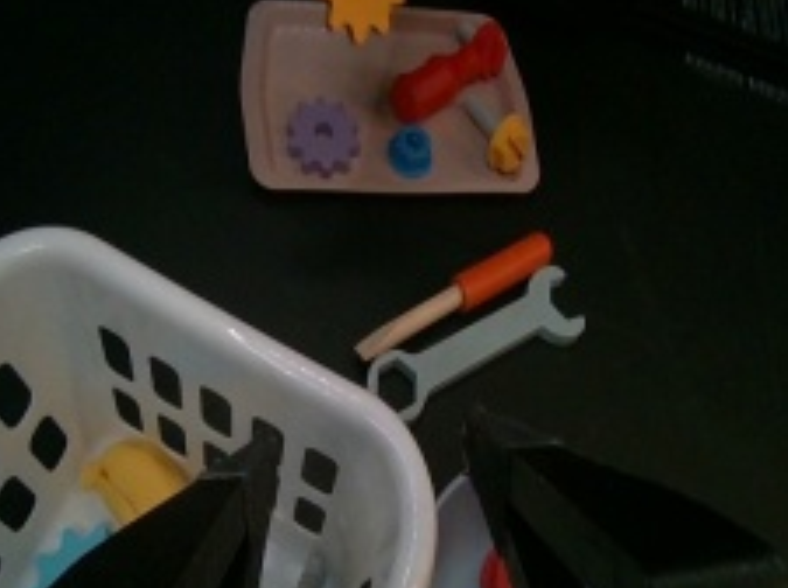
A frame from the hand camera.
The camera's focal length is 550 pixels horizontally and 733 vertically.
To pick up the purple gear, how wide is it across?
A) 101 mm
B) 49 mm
B) 49 mm
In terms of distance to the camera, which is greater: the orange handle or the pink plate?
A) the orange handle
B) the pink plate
B) the pink plate
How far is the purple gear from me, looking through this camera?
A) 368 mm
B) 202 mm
A) 368 mm
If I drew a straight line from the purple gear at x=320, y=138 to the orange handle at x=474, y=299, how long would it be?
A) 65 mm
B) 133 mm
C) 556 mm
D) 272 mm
B) 133 mm
